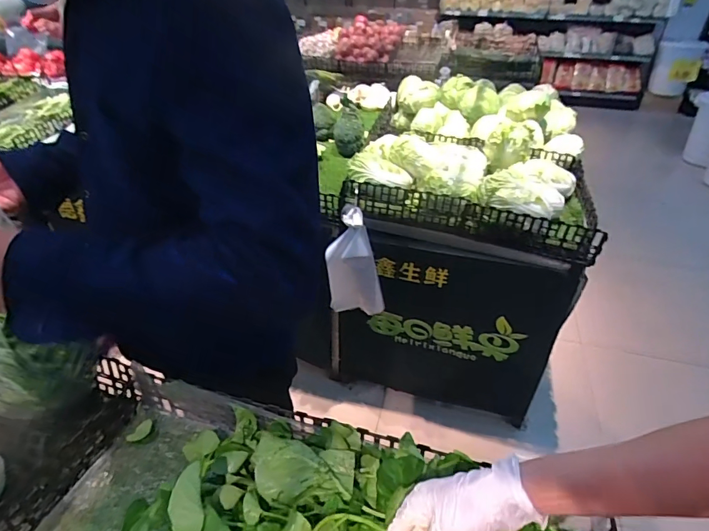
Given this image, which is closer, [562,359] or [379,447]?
[379,447]

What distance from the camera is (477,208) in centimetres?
111.6

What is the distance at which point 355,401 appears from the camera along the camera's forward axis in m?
1.672

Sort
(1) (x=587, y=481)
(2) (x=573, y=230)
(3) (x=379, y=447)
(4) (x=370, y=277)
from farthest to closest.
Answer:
(4) (x=370, y=277) → (2) (x=573, y=230) → (3) (x=379, y=447) → (1) (x=587, y=481)

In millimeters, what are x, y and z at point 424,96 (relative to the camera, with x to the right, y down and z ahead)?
(234, -562, 1432)

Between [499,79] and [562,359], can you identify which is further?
[499,79]

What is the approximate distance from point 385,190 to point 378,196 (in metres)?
0.030

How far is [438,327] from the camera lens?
4.582 ft

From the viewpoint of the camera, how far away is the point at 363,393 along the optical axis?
5.468 feet

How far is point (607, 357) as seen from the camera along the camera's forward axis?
1.790 meters

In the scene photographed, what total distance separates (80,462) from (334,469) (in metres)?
0.373

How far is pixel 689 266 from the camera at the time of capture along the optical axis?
219.6cm

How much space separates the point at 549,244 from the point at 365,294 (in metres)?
0.560

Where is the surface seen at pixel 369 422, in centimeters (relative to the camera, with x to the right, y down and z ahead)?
(5.4, 57.9, 157.9)

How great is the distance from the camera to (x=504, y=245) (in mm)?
1148

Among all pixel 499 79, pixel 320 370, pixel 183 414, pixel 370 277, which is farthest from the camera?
pixel 499 79

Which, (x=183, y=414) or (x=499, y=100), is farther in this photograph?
(x=499, y=100)

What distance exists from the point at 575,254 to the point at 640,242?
145.9 cm

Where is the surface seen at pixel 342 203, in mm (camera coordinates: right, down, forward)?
(-33, -171, 1172)

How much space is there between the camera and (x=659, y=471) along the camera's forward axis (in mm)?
346

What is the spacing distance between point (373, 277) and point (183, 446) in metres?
0.782

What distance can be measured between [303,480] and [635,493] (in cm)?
34.0

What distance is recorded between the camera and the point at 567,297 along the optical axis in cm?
120.1
